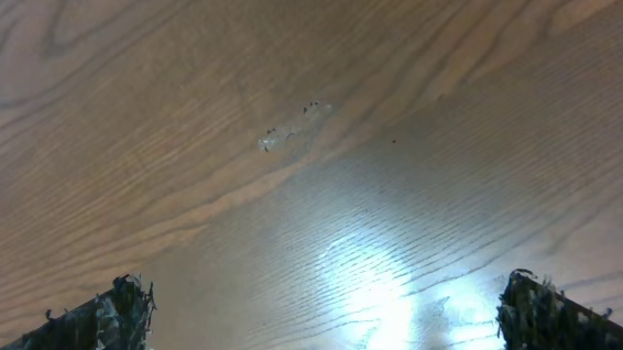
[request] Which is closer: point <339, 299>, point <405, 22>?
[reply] point <405, 22>
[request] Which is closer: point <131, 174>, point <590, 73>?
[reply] point <590, 73>
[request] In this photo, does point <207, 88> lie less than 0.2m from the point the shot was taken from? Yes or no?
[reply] no
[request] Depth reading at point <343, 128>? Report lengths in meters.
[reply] 0.336
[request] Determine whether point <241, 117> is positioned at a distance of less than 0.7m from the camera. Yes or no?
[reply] yes
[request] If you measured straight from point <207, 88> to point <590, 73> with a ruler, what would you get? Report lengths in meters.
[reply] 0.335
